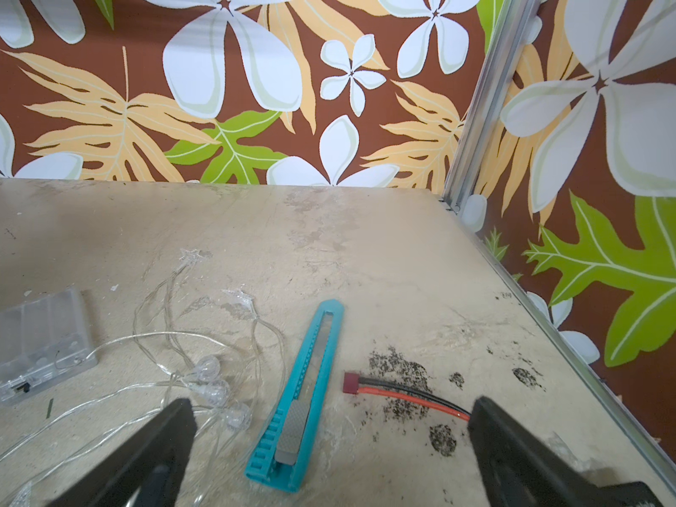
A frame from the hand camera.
For the teal box cutter at pixel x=299, y=395 and pixel x=425, y=360, whose distance to the camera is larger? Reply in plain English.
Answer:
Comparing pixel x=425, y=360 and the teal box cutter at pixel x=299, y=395, the more distant object is pixel x=425, y=360.
Please give distance of pixel x=61, y=116 from the teal box cutter at pixel x=299, y=395. Measure in cm. Reply in plain English.
Answer:
The vector from pixel x=61, y=116 to the teal box cutter at pixel x=299, y=395 has a length of 49.5 cm.
Tell me if pixel x=326, y=464 is nearer to the camera than 7 cm. (Y/N)
Answer:
N
So how far is pixel x=502, y=148 from pixel x=363, y=260? Measure in cm. Reply in plain English.
Answer:
Between pixel x=502, y=148 and pixel x=363, y=260, the distance is 29.0 cm.
How far does the camera sit from pixel x=186, y=35? Measure in cm. Reply in plain English.
Answer:
Pixel x=186, y=35 is at a depth of 36.1 cm.
which is nearer, pixel x=363, y=260 or pixel x=61, y=116
Reply in plain English.
Answer:
For pixel x=363, y=260 versus pixel x=61, y=116, closer to the camera is pixel x=363, y=260.
Which object has the greater depth, pixel x=437, y=490 or pixel x=502, y=148? Reply in plain English.
Answer:
Between pixel x=502, y=148 and pixel x=437, y=490, the one that lies farther from the camera is pixel x=502, y=148.
Based on this photo, what's the distance between pixel x=186, y=35 and pixel x=326, y=464? Measure in cm. Reply in plain English.
Answer:
As the crow flies, pixel x=186, y=35 to pixel x=326, y=464 is 46.7 cm.
